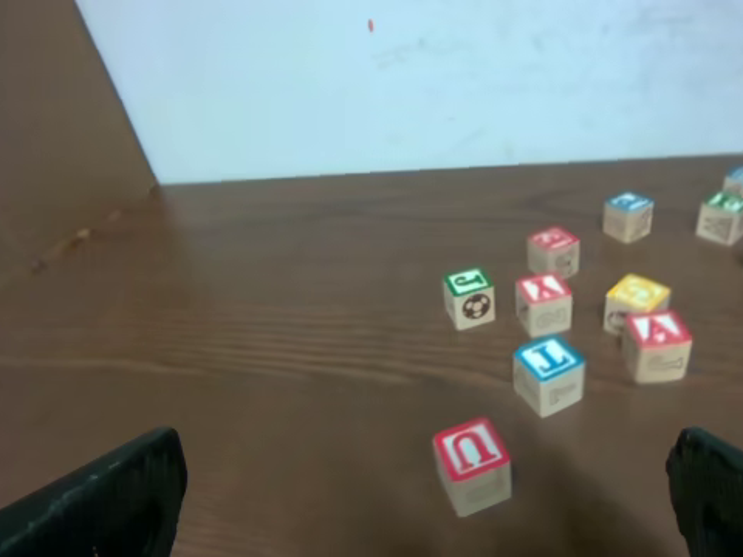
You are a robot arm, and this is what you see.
The forward offset of the blue-lettered cube at column 627, row 217 from the gripper's fingertips along the tool axis is 32 cm.
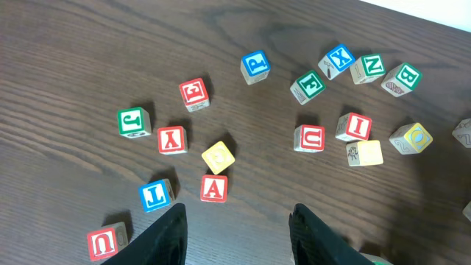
The forward offset of the yellow cube at column 218, row 157 from the gripper's fingertips along the tool axis is 17 cm.
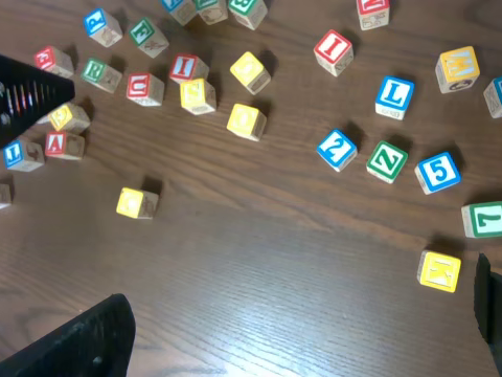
The forward offset of the yellow cube at column 438, row 265 from the gripper's fingertips along the tool axis is 18 cm.
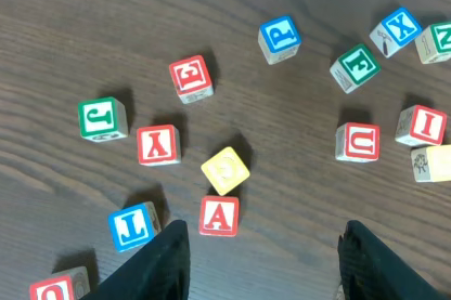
The forward offset of the yellow cube at column 224, row 169 from the gripper's fingertips along the tool axis is 17 cm.
